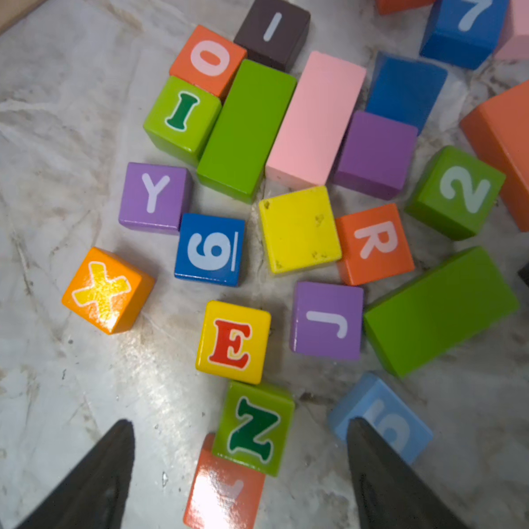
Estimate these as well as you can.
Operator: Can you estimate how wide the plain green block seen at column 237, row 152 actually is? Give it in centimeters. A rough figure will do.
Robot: 3 centimeters
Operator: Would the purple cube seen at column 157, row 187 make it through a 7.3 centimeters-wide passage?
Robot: yes
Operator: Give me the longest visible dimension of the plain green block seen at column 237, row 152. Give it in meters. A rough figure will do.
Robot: 0.06 meters
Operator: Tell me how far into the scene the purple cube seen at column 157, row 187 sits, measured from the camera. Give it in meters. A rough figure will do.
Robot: 0.14 meters
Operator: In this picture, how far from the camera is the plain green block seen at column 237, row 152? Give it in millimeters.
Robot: 141 millimeters
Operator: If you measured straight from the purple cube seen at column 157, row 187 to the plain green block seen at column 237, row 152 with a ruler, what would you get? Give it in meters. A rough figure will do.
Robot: 0.04 meters
